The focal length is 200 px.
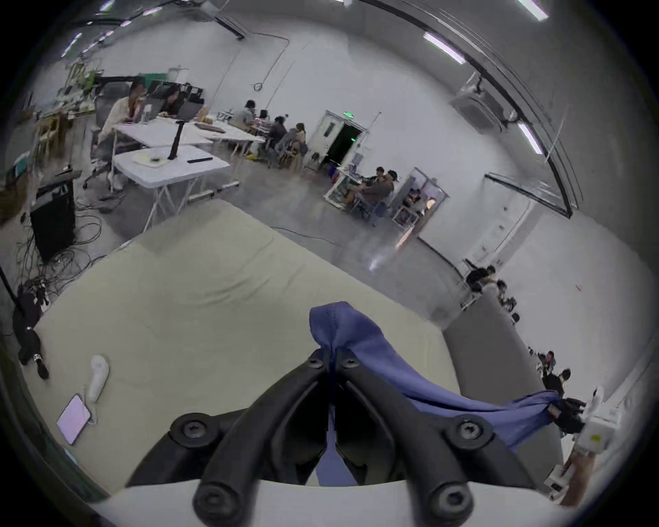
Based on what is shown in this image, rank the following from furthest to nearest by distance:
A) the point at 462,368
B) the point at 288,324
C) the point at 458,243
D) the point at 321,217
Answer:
1. the point at 458,243
2. the point at 321,217
3. the point at 462,368
4. the point at 288,324

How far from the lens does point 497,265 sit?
5673 mm

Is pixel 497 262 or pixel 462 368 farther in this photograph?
pixel 497 262

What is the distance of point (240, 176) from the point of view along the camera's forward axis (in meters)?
2.892

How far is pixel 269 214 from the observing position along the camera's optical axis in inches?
96.21

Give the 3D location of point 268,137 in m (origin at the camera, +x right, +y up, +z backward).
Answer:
(-1.332, 2.766, -3.543)

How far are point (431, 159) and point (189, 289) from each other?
24.093 ft

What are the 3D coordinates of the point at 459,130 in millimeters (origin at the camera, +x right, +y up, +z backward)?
(4493, 4615, -4731)

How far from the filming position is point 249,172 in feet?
10.656

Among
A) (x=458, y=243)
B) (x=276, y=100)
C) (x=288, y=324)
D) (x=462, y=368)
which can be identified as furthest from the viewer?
(x=458, y=243)

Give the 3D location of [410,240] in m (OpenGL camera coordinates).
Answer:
(2.730, 0.803, -6.219)

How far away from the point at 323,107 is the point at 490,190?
6829 millimetres

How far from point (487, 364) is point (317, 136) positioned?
705.1 centimetres

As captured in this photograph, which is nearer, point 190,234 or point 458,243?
point 190,234

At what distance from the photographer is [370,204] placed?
4012 millimetres

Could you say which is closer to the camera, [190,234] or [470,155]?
[190,234]

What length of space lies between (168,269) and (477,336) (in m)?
1.778

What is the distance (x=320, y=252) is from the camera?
2.446 metres

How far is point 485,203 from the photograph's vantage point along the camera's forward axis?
580.4 centimetres

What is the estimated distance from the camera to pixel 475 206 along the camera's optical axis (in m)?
5.960

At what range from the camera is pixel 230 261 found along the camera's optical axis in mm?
800

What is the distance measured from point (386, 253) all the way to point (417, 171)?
13.432 ft

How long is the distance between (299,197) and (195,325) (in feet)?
11.012
